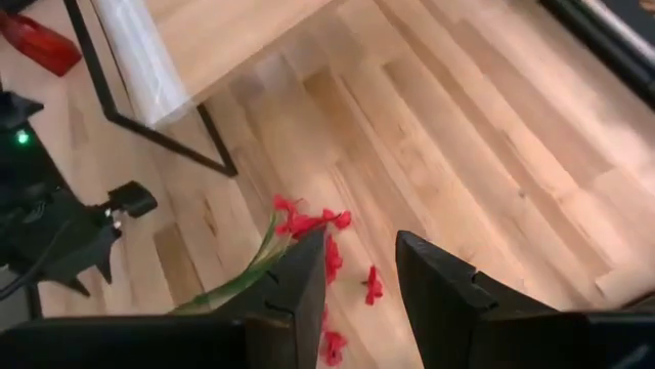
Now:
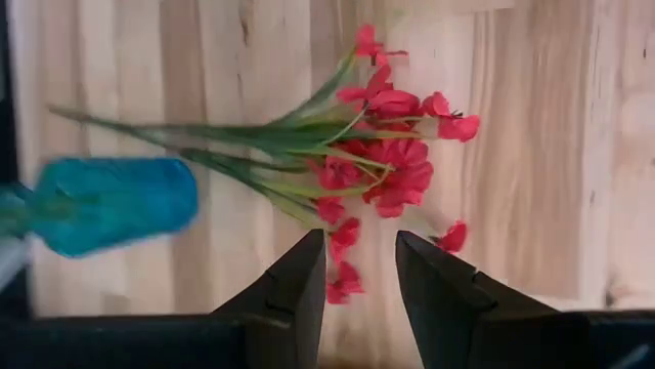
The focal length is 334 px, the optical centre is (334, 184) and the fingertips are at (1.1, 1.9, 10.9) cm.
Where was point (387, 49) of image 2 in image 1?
[293, 200]
